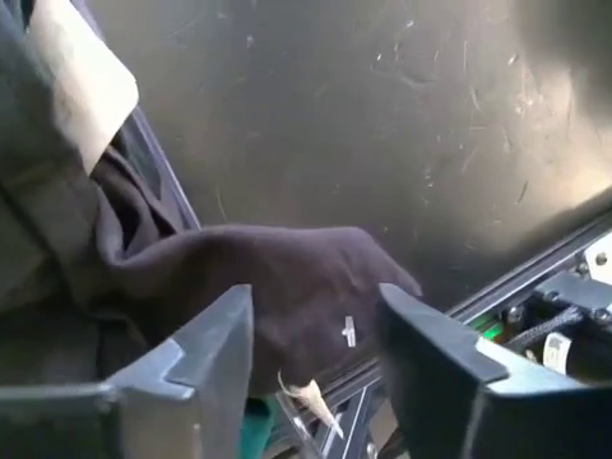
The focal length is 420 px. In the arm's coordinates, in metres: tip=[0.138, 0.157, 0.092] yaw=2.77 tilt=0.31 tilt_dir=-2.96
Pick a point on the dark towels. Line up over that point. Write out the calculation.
Dark towels: at (281, 287)
Where the gripper would land: (293, 280)
Error right in the image ≈ -0.004 m
Error up in the image ≈ -0.001 m
Image right, in the arm's axes = (cos(yaw), sin(yaw)) = (cos(2.77), sin(2.77)) = (-0.932, 0.363)
Image up, in the arm's axes = (-sin(yaw), cos(yaw)) = (-0.363, -0.932)
Move = error right * image right + error up * image up = -0.004 * (-0.932, 0.363) + (-0.001) * (-0.363, -0.932) = (0.004, -0.001) m
Goal = tip + move = (0.138, 0.157) + (0.004, -0.001) = (0.142, 0.156) m
Length of the move = sqrt(0.004^2 + (-0.001)^2) = 0.004 m
Lined up before moving (within 0.02 m)? 0.004 < 0.02, so yes
